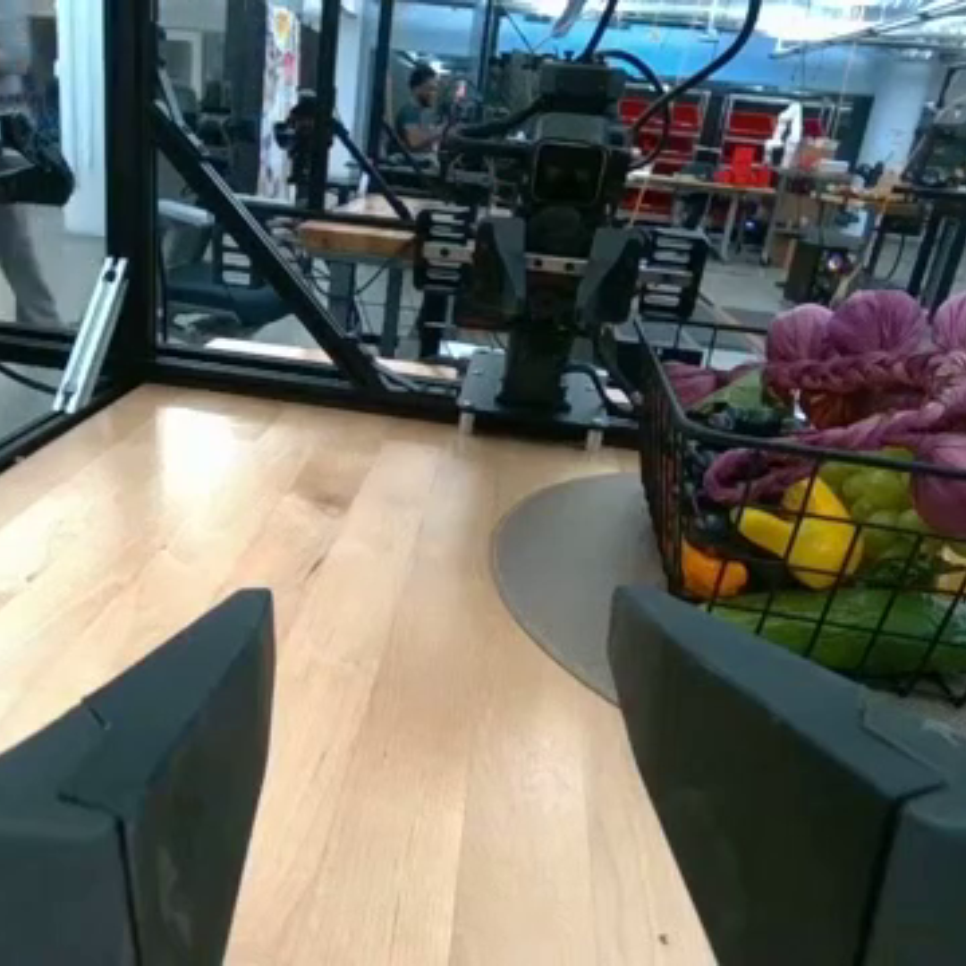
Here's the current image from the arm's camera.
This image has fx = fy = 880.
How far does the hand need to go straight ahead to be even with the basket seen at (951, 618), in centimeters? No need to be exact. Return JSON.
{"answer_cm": 27}

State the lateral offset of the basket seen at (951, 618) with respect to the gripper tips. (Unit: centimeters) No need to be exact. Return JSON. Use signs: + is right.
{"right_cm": 26}

